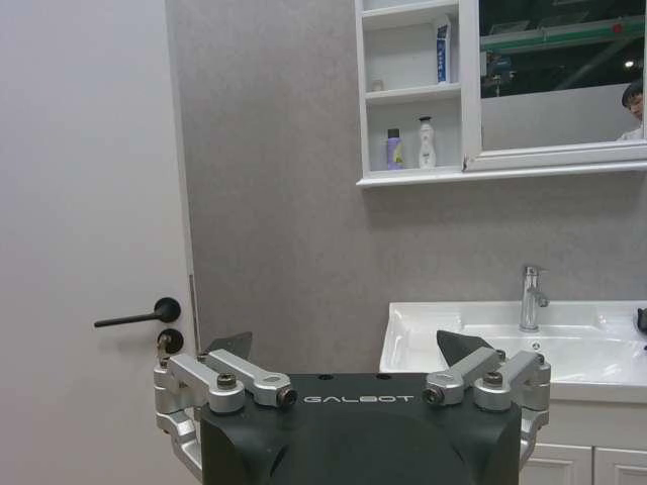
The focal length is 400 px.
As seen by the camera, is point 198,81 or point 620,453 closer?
point 620,453

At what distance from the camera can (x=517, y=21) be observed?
477mm

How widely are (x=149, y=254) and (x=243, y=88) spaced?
30.1 centimetres

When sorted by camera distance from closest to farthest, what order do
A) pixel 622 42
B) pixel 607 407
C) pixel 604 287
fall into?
1. pixel 607 407
2. pixel 622 42
3. pixel 604 287

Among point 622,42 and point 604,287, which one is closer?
point 622,42

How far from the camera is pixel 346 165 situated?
58.2cm

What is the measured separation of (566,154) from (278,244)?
41.1 cm

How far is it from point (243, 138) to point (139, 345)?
348mm

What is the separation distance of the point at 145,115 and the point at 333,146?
0.286m

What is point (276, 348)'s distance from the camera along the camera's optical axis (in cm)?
63.0

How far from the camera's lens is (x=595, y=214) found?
52.5 centimetres

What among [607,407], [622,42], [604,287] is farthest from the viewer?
[604,287]

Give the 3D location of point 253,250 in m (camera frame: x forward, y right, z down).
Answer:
(0.626, -0.119, 0.005)

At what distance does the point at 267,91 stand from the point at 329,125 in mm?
109

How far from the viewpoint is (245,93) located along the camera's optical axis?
597mm

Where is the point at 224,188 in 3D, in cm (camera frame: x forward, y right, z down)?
(62.6, -16.5, -9.4)

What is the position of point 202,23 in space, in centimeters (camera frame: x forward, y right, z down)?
(57.1, -18.5, -33.0)

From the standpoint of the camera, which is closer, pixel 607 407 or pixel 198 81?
pixel 607 407

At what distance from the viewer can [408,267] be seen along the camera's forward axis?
581mm

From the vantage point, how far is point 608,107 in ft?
1.553

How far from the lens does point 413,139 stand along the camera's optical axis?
546 mm

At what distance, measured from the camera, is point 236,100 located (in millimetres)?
603

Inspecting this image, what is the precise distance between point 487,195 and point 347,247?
213 mm
